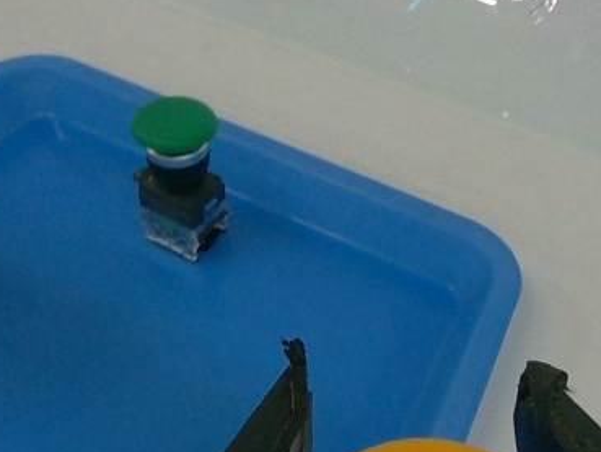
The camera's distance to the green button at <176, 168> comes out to 29.7 cm.
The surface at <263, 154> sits 35.4 cm from the camera.
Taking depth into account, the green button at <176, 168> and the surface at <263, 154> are 6.9 cm apart.
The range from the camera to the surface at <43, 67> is 40.0 cm.
